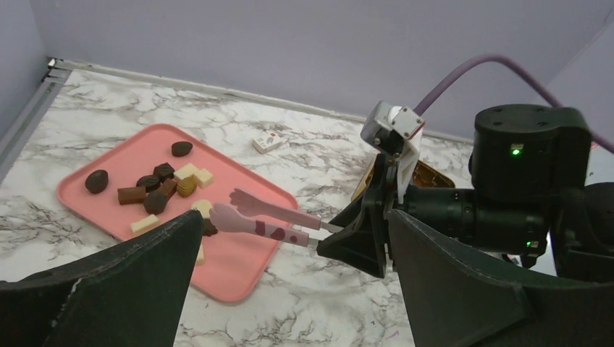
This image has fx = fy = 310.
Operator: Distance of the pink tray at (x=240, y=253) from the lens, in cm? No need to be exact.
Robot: approx. 46cm
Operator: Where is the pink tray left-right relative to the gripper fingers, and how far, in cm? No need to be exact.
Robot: left 9cm
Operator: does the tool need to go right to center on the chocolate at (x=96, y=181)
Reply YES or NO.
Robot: NO
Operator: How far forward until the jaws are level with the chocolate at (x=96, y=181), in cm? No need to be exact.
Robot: approx. 20cm
